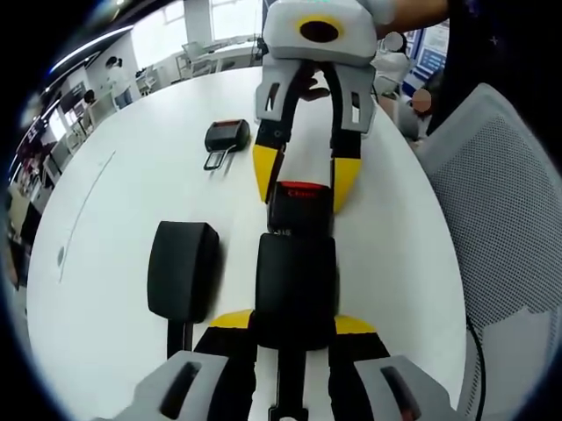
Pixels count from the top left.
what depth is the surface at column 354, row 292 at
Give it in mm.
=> approximately 131mm
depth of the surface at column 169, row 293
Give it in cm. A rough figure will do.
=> approximately 10cm
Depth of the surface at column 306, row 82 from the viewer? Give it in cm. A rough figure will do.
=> approximately 14cm
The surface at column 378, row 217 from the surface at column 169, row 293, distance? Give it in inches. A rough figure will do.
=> approximately 7in
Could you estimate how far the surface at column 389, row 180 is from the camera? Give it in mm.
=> approximately 187mm
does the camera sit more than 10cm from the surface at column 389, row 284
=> yes
